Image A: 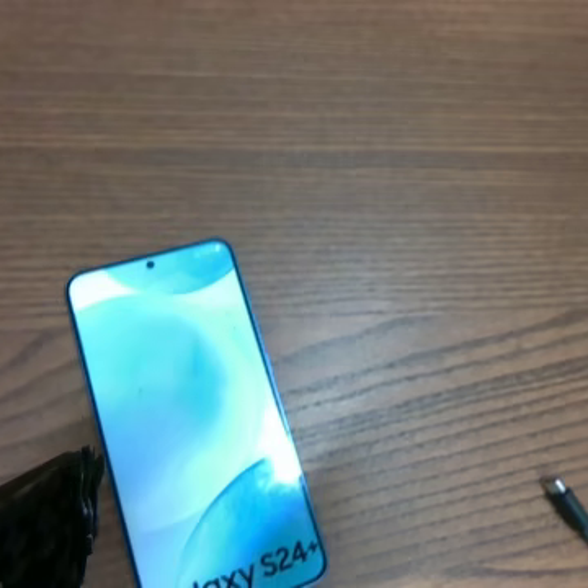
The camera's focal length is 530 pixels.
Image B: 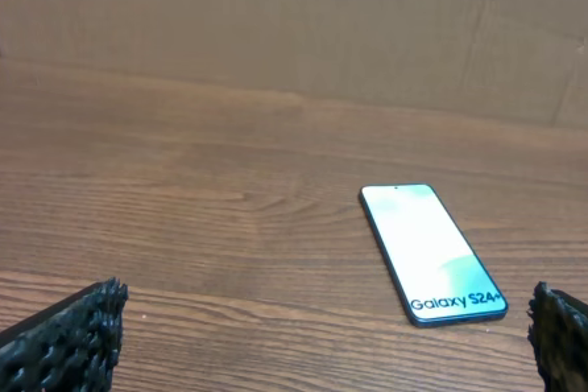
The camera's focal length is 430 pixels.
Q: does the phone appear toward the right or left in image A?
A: left
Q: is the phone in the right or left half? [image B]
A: right
